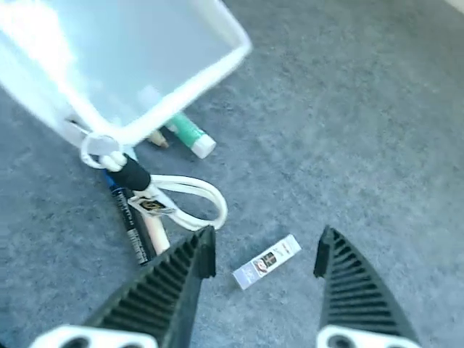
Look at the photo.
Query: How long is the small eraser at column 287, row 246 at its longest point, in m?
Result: Maybe 0.058 m.
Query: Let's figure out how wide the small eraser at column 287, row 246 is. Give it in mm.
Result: Around 16 mm, I'd say.
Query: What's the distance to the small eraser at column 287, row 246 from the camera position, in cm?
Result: Looks like 27.0 cm.
